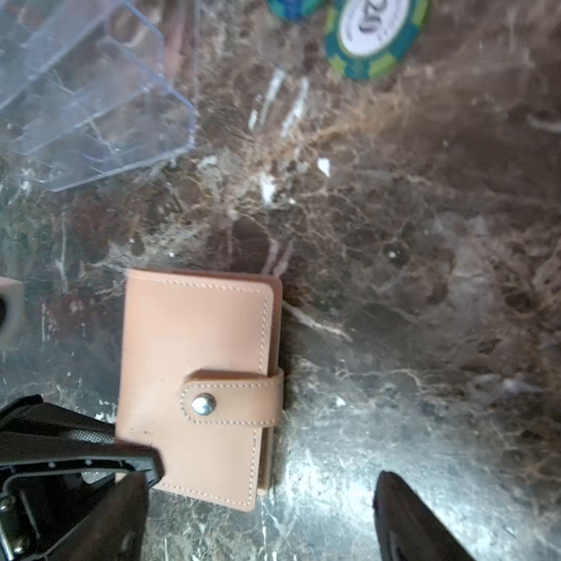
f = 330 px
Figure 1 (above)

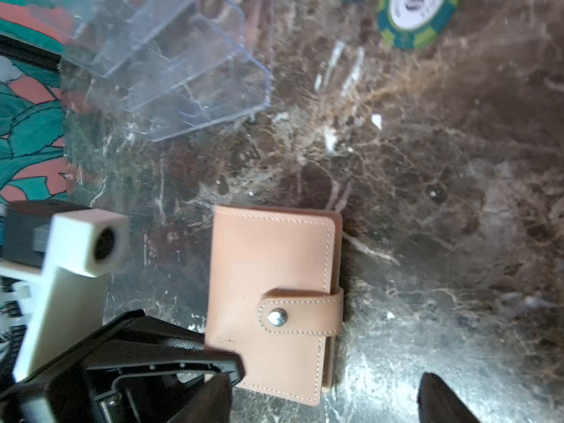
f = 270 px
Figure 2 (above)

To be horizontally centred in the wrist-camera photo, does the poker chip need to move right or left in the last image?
Left
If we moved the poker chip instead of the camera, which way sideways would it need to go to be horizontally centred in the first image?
Left
